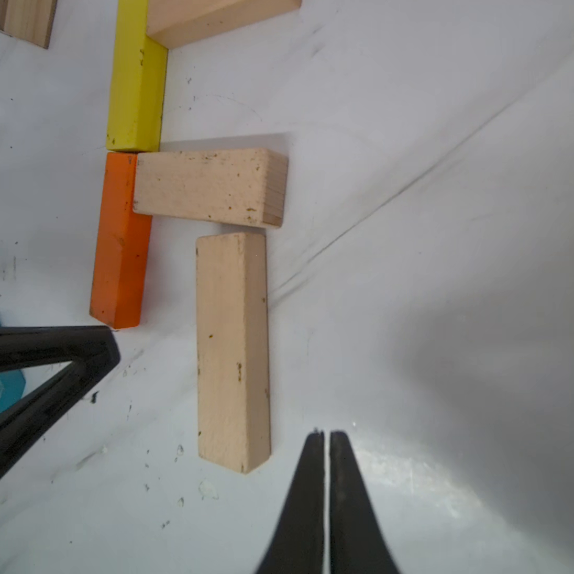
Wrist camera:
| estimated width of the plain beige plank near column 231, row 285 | 3.0 cm |
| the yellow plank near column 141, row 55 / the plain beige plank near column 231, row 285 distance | 12.7 cm |
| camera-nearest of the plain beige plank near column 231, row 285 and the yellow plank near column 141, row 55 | the plain beige plank |
